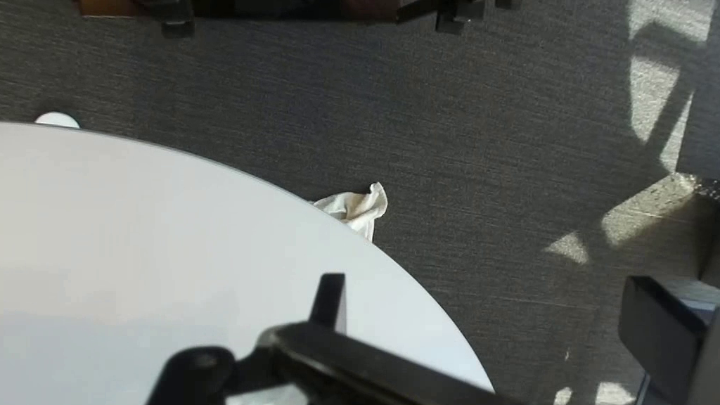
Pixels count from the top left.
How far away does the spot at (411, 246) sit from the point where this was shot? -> 1.301 m.
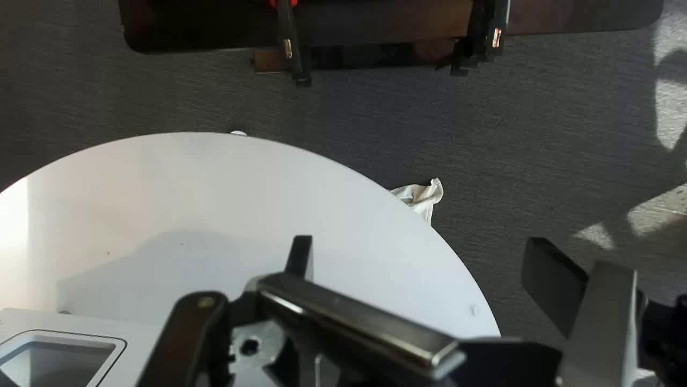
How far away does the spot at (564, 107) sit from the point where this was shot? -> 1.280 m.
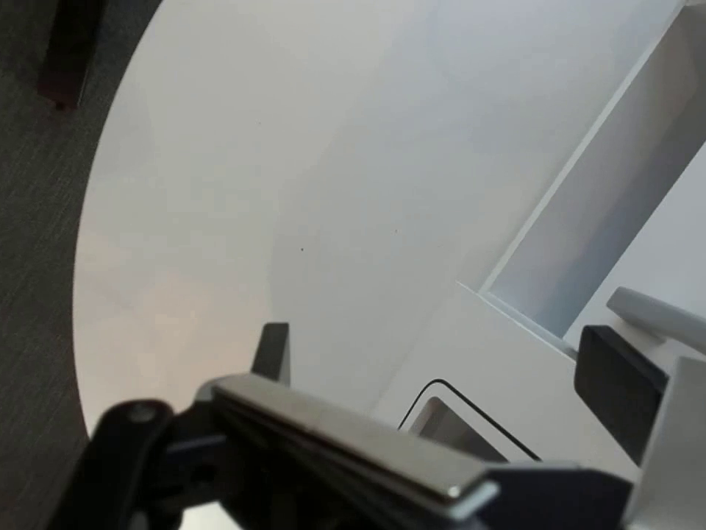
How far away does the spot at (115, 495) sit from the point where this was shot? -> 0.087 m.
